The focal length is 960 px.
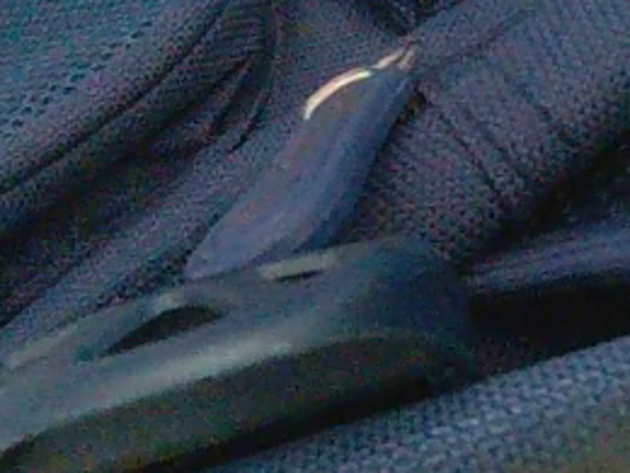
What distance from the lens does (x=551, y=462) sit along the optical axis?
65 mm

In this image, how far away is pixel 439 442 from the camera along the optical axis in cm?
6.6

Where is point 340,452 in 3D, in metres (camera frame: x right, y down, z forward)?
(0.002, 0.015, 0.066)

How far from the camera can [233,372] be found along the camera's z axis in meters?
0.061

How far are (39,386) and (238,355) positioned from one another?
13 mm

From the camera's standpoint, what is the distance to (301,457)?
0.067m

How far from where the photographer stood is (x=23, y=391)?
6.3 cm

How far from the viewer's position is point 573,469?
0.066 meters

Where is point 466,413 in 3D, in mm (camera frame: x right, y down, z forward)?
(11, 12, 66)

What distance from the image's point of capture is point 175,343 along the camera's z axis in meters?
0.063

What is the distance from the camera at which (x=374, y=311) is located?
0.207ft

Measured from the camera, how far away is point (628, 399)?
0.213 feet

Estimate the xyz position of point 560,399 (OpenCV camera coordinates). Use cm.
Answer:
(1.7, 1.1, 6.5)
